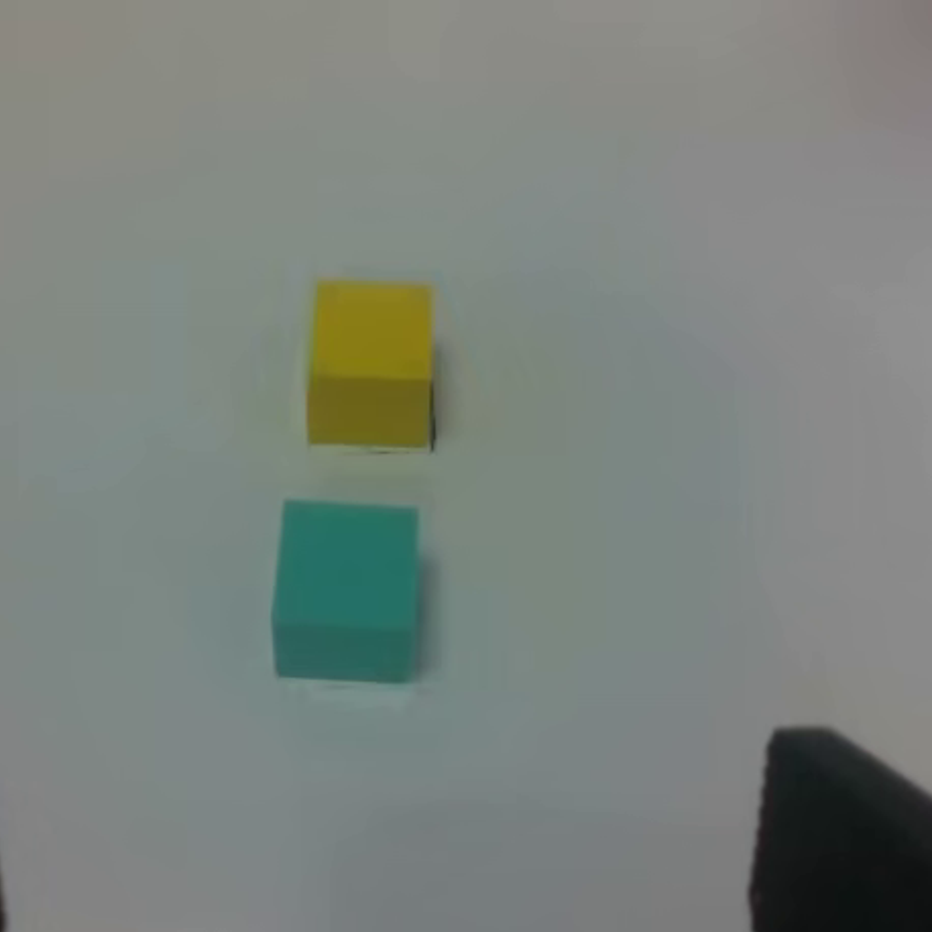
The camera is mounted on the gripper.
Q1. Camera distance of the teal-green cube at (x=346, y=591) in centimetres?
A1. 35.3

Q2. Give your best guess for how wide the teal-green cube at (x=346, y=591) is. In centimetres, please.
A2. 4.1

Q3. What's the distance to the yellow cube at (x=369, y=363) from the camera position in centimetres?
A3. 39.9

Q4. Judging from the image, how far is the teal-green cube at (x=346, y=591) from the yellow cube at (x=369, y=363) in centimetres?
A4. 8.4

